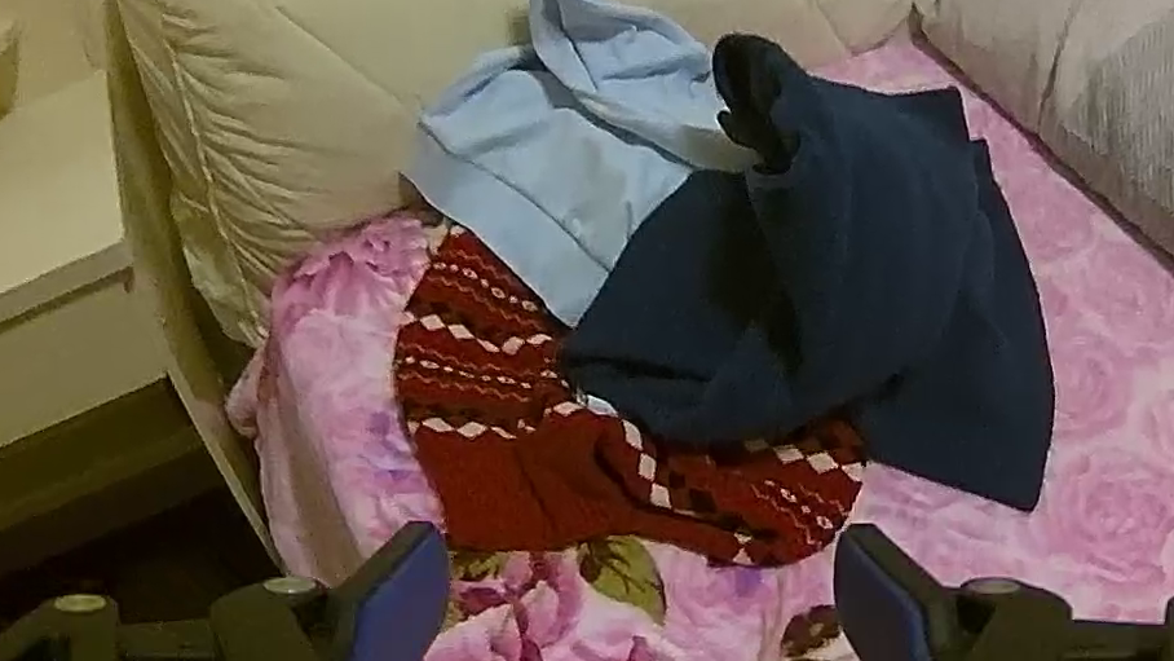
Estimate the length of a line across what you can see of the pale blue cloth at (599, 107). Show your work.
True size ≈ 26.7 cm
Edges: (482, 239), (675, 23)
Apparent size = √((675 − 482)² + (239 − 23)²) = 290 px
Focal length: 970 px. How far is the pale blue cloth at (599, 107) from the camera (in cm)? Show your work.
Depth = focal length × true size ÷ apparent size = 970 × 26.7 ÷ 290 = 89.3 cm
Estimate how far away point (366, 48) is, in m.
0.837
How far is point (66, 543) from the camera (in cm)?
112.2
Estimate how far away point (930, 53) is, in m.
1.141
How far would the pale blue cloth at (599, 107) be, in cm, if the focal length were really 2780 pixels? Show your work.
Depth = focal length × true size ÷ apparent size = 2780 × 26.7 ÷ 290 = 256.0 cm
